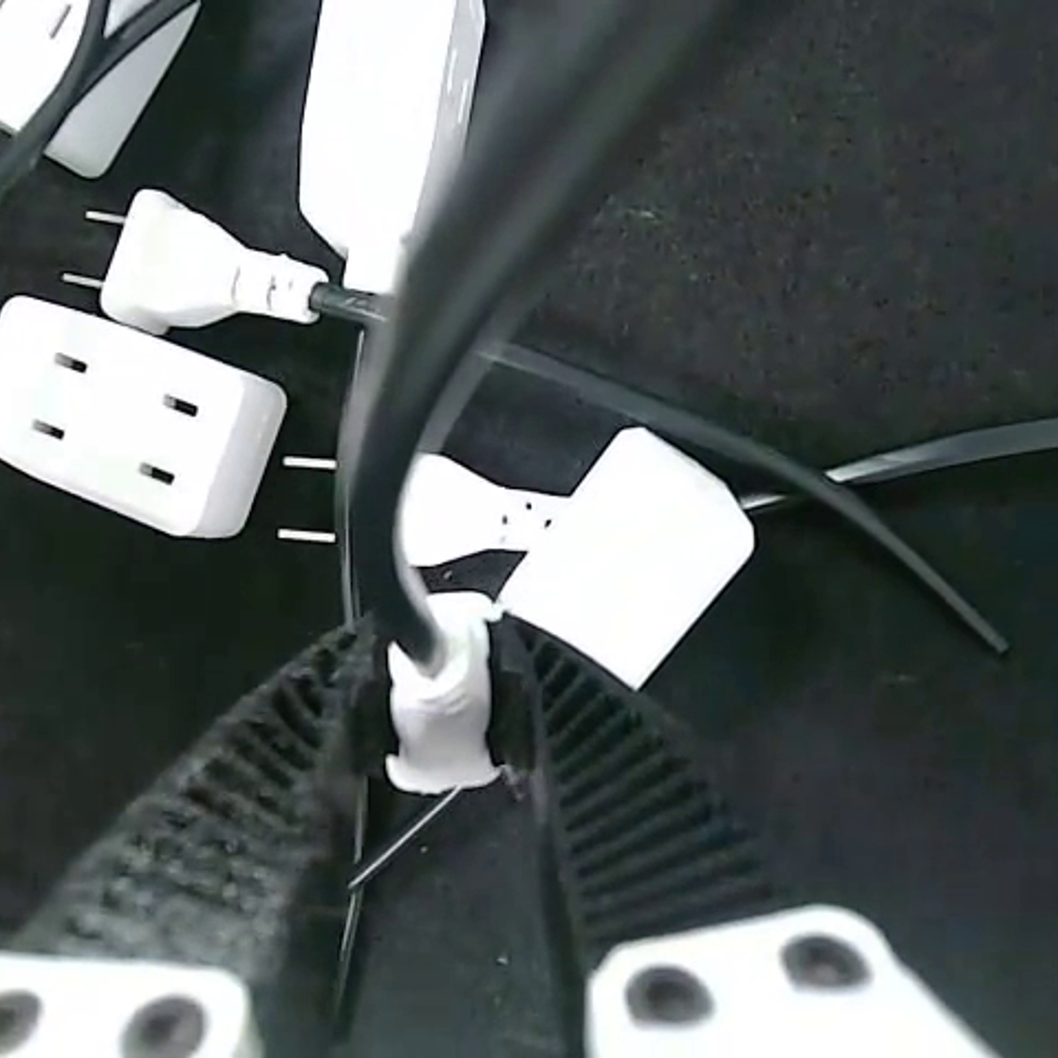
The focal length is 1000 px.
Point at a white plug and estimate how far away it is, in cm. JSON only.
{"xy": [439, 710], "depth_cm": 12.1}
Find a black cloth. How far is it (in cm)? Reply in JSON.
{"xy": [964, 265], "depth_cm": 16.5}
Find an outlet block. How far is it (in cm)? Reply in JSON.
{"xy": [128, 448], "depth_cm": 16.3}
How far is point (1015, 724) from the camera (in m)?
0.159
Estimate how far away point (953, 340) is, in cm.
16.5
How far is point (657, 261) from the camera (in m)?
0.174
